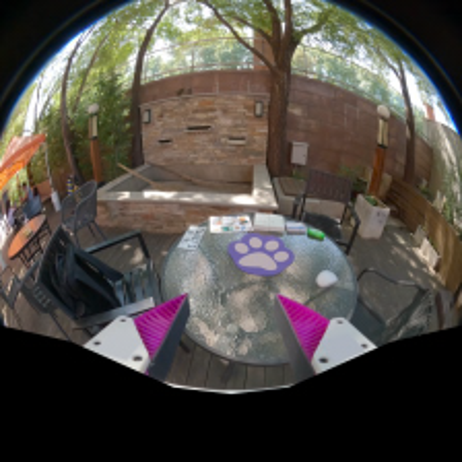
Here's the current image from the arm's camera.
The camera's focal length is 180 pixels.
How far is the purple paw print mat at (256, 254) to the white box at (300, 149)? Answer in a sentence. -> Measured point to point, the purple paw print mat at (256, 254) and the white box at (300, 149) are 125.3 inches apart.
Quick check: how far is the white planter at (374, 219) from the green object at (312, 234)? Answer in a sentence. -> The white planter at (374, 219) and the green object at (312, 234) are 76.2 inches apart.
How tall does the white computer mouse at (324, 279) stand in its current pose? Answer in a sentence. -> The white computer mouse at (324, 279) rises 1.4 inches from the table.
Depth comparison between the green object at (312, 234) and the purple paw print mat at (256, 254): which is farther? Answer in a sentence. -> Out of the green object at (312, 234) and the purple paw print mat at (256, 254), the one further from the camera is the green object.
